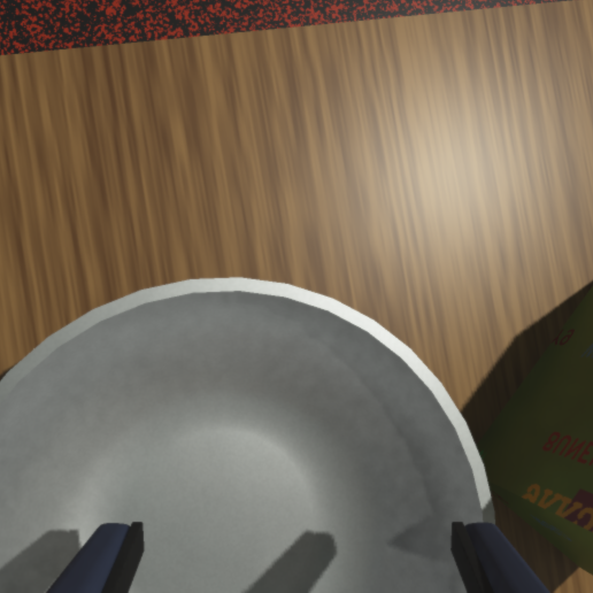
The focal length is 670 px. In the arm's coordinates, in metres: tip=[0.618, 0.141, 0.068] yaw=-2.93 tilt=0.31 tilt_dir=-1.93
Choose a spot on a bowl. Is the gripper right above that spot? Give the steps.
Bowl: pixel (213, 453)
Spot straight below the gripper: (270, 488)
Gap right in the picture ≈ -0.015 m
Gap up in the picture ≈ 0.010 m
Picture right, in the arm's axes = (cos(yaw), sin(yaw)) = (cos(-2.93), sin(-2.93)) = (-0.978, -0.210)
Picture up, in the arm's axes = (-sin(yaw), cos(yaw)) = (0.210, -0.978)
Move = gap right * picture right + gap up * picture up = -0.015 * (-0.978, -0.210) + 0.010 * (0.210, -0.978) = (0.017, -0.007) m
New position = tip + move = (0.618, 0.141) + (0.017, -0.007) = (0.635, 0.134) m
Length of the move = sqrt(0.017^2 + (-0.007)^2) = 0.018 m
Lined up (within 0.02 m)? 0.018 < 0.02, so yes
